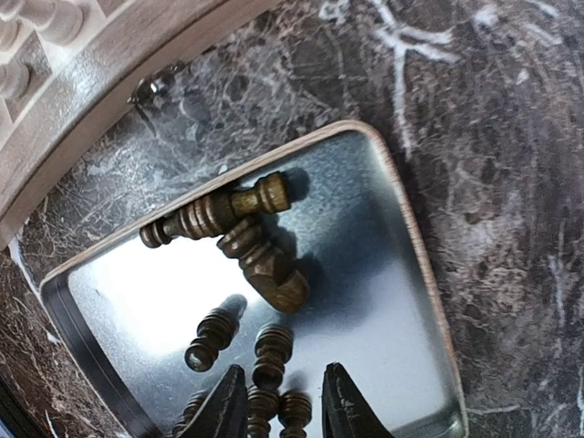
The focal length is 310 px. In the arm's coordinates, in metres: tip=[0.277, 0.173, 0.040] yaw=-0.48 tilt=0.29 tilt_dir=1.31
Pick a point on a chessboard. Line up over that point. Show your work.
Chessboard: pixel (69, 81)
Going straight down, the gripper lands at: (288, 341)
Error right in the image ~ -0.081 m
Error up in the image ~ 0.103 m
Image right, in the arm's axes = (cos(yaw), sin(yaw)) = (cos(-0.48), sin(-0.48)) = (0.887, -0.462)
Image up, in the arm's axes = (-sin(yaw), cos(yaw)) = (0.462, 0.887)
Move = error right * image right + error up * image up = -0.081 * (0.887, -0.462) + 0.103 * (0.462, 0.887) = (-0.024, 0.129) m
Goal = tip + move = (0.277, 0.173) + (-0.024, 0.129) = (0.253, 0.302) m
Distance to move = sqrt((-0.024)**2 + 0.129**2) = 0.131 m
Lined up before moving (within 0.02 m)? 0.131 >= 0.02, so no
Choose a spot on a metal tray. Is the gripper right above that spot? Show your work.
Metal tray: pixel (126, 303)
Going straight down, the gripper lands at: (288, 341)
Error right in the image ~ -0.075 m
Error up in the image ~ 0.008 m
Image right, in the arm's axes = (cos(yaw), sin(yaw)) = (cos(-0.48), sin(-0.48)) = (0.887, -0.462)
Image up, in the arm's axes = (-sin(yaw), cos(yaw)) = (0.462, 0.887)
Move = error right * image right + error up * image up = -0.075 * (0.887, -0.462) + 0.008 * (0.462, 0.887) = (-0.063, 0.042) m
Goal = tip + move = (0.277, 0.173) + (-0.063, 0.042) = (0.214, 0.215) m
Distance to move = sqrt((-0.063)**2 + 0.042**2) = 0.076 m
Lined up (within 0.02 m)? 0.076 >= 0.02, so no
